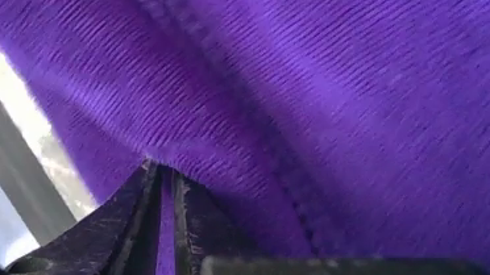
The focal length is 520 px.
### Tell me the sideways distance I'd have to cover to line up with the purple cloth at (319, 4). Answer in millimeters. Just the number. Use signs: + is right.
31

